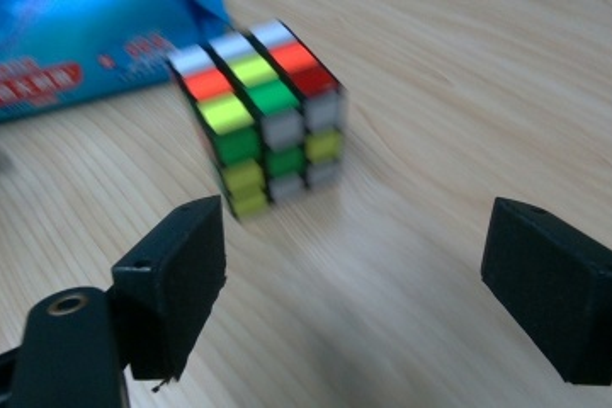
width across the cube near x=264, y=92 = 5.6 centimeters.
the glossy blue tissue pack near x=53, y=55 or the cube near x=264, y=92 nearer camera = The cube.
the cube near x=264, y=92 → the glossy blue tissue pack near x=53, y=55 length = 13.0 centimeters.
